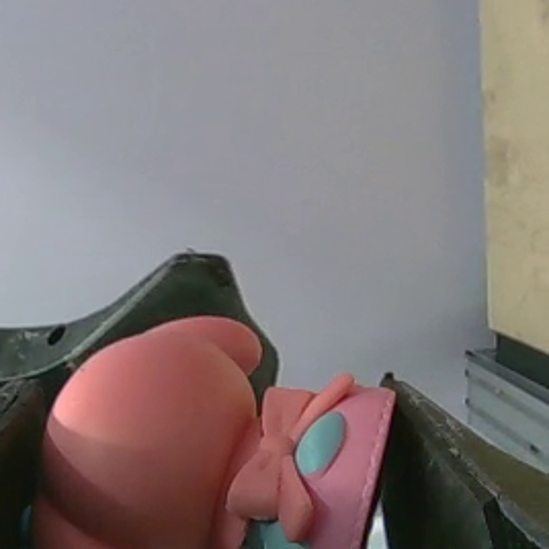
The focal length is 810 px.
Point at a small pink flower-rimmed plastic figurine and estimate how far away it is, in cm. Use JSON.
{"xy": [173, 478], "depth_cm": 11.5}
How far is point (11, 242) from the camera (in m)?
0.729
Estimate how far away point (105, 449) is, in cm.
11.6
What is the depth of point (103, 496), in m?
0.115
